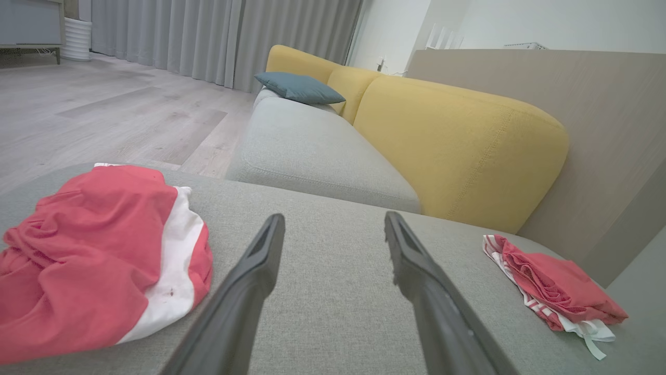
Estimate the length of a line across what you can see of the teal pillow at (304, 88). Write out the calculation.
Physical size: about 65.8 cm
Opposite edges: (254, 76), (345, 99)
Apparent size = sqrt((345 - 254)^2 + (99 - 76)^2) = 94 px
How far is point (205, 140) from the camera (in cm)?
153.0
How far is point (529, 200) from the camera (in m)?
0.740
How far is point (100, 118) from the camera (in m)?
1.359
